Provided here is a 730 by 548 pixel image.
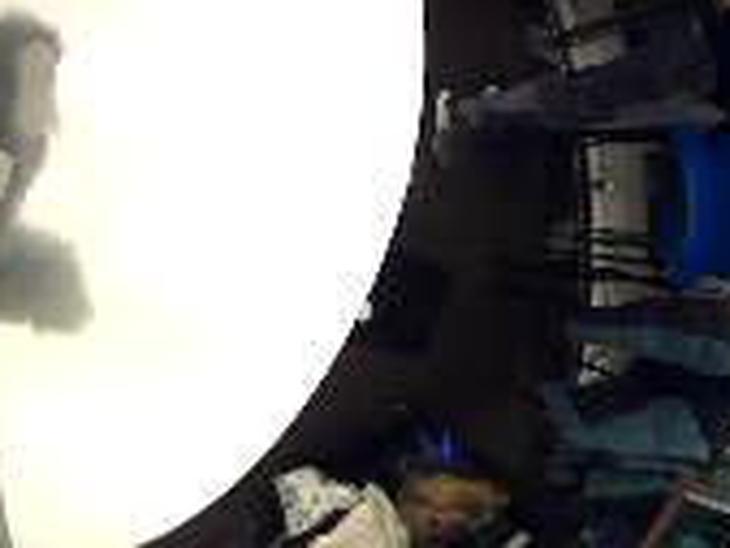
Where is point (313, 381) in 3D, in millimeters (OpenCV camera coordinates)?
(-39, 85, 246)

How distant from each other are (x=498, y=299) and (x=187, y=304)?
4.765 ft

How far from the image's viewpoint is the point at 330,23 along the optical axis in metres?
0.20

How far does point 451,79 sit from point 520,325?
1.21 meters

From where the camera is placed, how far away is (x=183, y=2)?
15.1 centimetres

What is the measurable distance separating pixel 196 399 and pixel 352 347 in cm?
91.7

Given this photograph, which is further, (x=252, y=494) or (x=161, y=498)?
(x=252, y=494)

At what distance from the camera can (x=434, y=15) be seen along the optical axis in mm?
1067

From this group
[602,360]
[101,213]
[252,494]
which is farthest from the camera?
[602,360]

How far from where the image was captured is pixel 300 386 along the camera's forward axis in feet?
0.79

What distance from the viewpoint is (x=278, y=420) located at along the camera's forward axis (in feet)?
0.78

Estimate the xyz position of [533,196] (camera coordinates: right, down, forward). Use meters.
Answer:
(0.853, -0.368, 1.485)

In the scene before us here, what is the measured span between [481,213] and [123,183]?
133.3cm

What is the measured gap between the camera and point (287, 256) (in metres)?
0.22

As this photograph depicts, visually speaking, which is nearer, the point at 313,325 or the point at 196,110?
the point at 196,110

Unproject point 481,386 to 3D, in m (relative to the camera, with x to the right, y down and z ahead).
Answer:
(0.558, 0.545, 1.482)

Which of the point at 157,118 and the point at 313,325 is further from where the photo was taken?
the point at 313,325

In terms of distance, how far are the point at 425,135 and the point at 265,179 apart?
3.490ft

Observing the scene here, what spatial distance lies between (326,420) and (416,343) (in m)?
0.44

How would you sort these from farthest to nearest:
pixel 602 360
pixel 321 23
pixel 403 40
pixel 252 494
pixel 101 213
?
pixel 602 360, pixel 252 494, pixel 403 40, pixel 321 23, pixel 101 213

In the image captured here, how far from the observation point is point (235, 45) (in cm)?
17.5

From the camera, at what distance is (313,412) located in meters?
1.07

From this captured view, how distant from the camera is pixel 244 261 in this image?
8.18 inches
